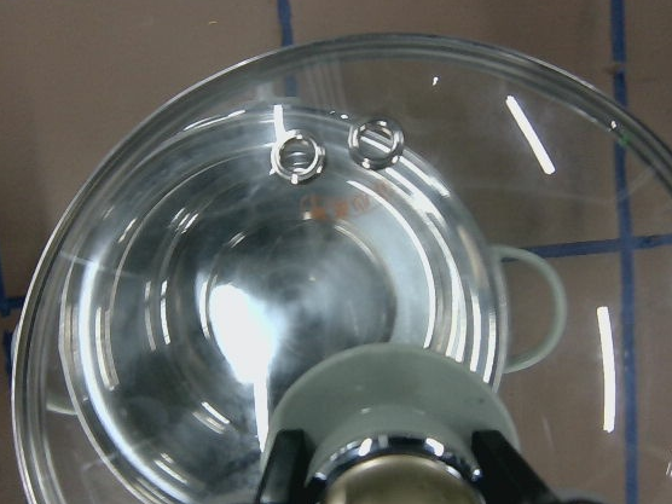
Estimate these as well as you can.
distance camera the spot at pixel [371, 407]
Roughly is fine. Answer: 15cm.
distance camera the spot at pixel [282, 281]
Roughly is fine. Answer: 28cm.
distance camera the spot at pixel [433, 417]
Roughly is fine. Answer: 15cm.
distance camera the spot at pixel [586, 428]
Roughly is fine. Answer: 43cm.
